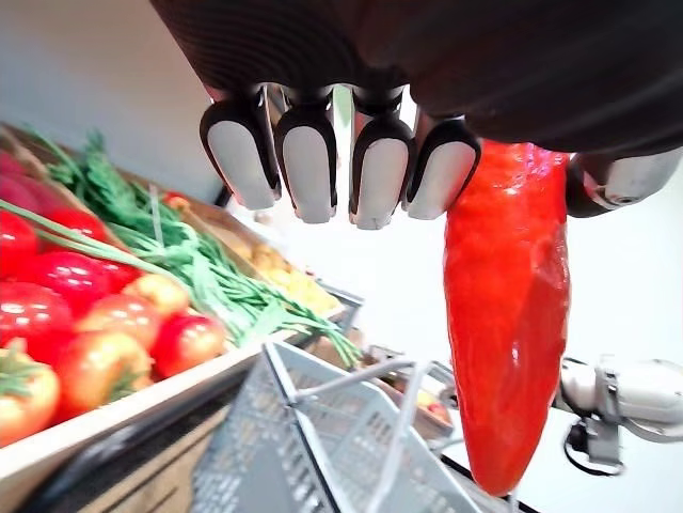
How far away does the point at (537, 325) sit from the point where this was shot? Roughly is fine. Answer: Roughly 91 mm.
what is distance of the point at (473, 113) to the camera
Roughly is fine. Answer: Roughly 59 mm.
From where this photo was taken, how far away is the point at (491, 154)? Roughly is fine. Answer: Roughly 96 mm.
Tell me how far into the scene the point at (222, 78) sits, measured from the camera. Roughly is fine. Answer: Roughly 68 mm.
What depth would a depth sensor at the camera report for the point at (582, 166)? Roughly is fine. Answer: Roughly 93 mm.
